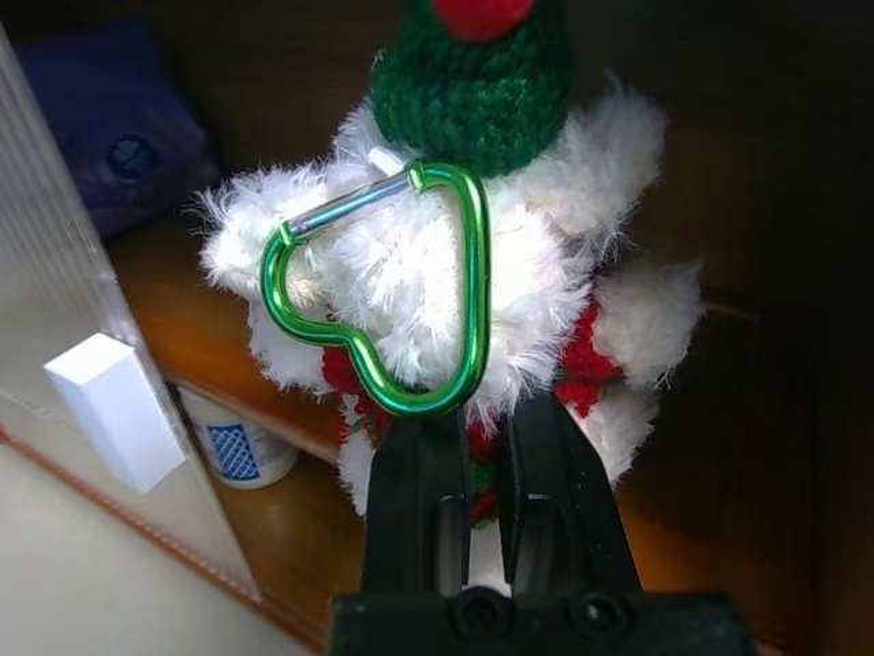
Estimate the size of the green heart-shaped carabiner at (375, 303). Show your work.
Real size ≈ 3.5 cm
Endpoints: (375, 185), (375, 399)
Size in pixels = 399 - 185 = 214 px
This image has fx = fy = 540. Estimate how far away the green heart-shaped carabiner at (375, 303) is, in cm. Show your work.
Depth = focal length * real size / size in pixels = 540 * 3.5 / 214 = 8.8 cm
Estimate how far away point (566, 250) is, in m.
0.09
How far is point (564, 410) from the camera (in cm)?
8.4
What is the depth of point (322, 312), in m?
0.10
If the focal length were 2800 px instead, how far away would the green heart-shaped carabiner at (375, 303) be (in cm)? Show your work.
Depth = focal length * real size / size in pixels = 2800 * 3.5 / 214 = 45.8 cm
